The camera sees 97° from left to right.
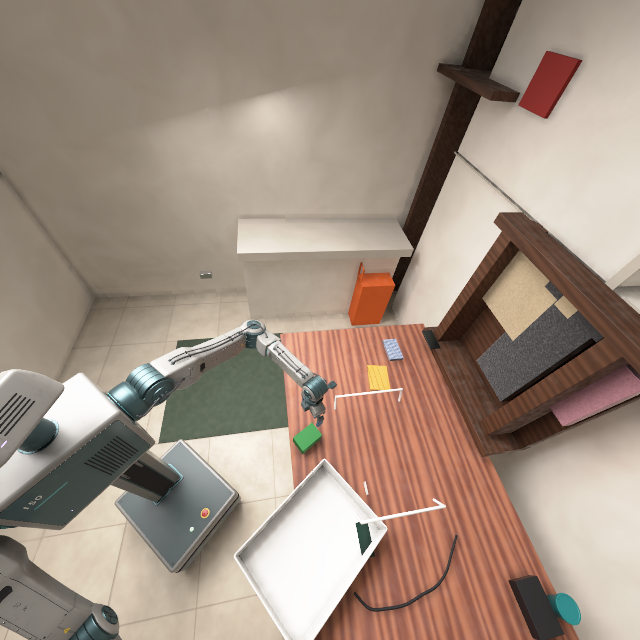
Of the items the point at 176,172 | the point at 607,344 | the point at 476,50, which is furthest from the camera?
the point at 176,172

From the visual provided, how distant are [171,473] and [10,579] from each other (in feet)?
3.155

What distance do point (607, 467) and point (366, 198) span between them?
2223 mm

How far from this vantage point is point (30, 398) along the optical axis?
559 millimetres

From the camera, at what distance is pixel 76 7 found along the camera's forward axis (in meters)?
1.393

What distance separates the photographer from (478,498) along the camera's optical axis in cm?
131.8

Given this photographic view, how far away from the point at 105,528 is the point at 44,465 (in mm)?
1566

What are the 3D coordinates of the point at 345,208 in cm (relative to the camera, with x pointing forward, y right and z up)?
(247.0, 22.3, 97.7)

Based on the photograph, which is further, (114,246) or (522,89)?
(114,246)

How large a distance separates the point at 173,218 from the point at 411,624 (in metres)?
2.775

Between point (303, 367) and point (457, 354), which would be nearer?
point (303, 367)

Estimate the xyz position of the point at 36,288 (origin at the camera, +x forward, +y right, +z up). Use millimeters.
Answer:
(2094, -2106, 234)

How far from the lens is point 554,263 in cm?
103.2

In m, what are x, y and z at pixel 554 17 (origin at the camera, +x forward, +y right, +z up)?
(1.231, 1.024, 1.321)

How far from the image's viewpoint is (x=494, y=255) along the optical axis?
50.72 inches

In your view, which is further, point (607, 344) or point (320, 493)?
point (320, 493)

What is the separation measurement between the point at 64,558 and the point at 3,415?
1.806 m

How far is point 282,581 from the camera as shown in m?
1.073

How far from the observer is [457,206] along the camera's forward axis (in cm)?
192.6

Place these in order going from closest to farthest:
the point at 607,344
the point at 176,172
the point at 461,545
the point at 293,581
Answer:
1. the point at 607,344
2. the point at 293,581
3. the point at 461,545
4. the point at 176,172

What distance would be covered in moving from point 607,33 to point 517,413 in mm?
1499

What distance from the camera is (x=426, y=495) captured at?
1.306 m

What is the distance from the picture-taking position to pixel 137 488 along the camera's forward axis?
1.337 m
